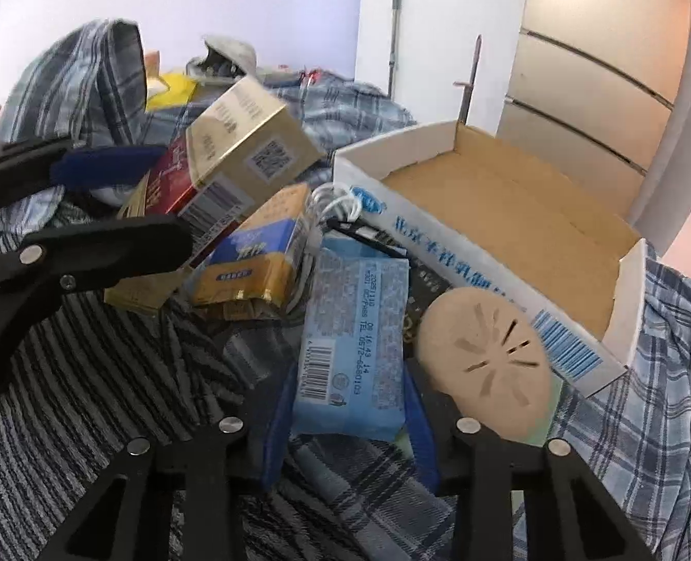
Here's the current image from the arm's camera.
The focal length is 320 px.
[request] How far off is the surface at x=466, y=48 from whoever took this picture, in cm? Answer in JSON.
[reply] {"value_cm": 109.6}
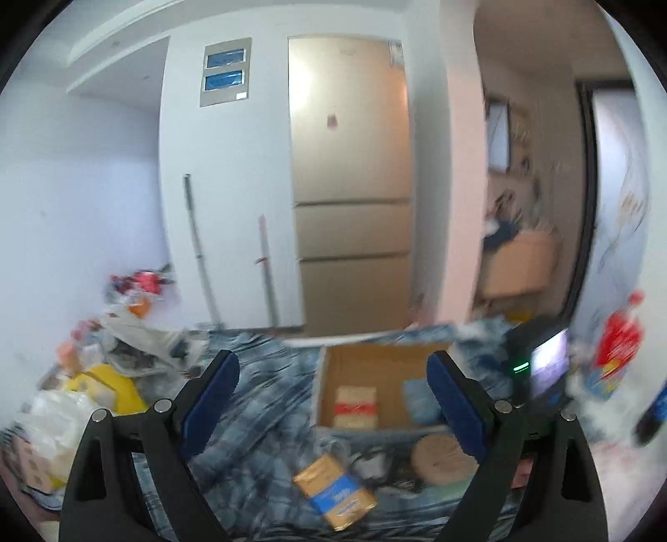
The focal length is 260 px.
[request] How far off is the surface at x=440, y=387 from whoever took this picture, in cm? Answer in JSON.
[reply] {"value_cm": 9.2}
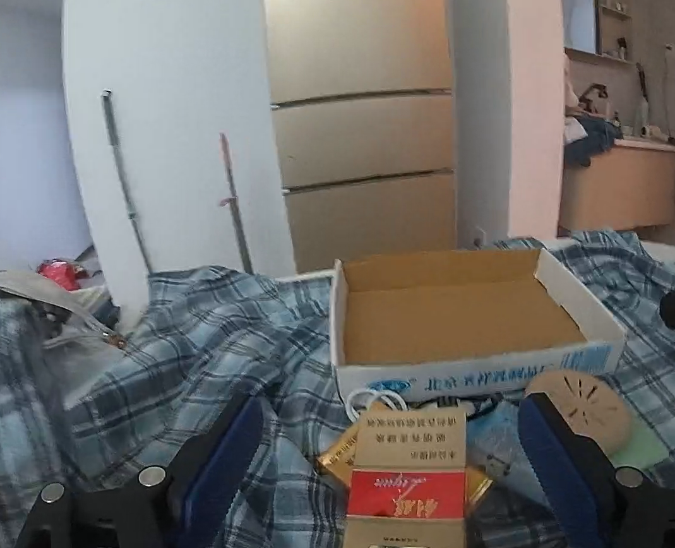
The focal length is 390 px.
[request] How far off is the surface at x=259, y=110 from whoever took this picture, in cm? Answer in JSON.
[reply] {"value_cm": 139.8}
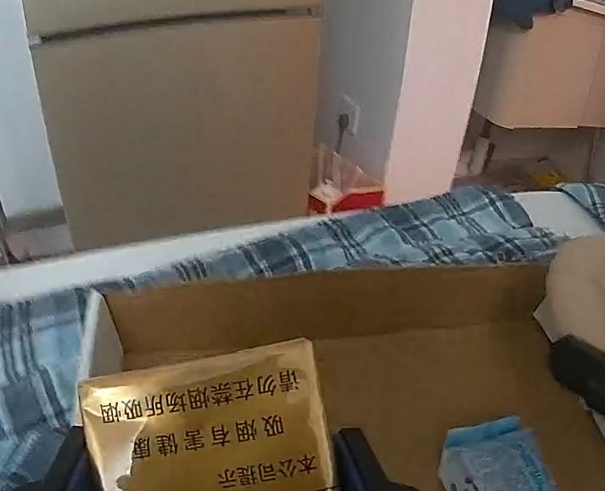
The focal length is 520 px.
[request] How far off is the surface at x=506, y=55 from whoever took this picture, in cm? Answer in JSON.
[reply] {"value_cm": 123.0}
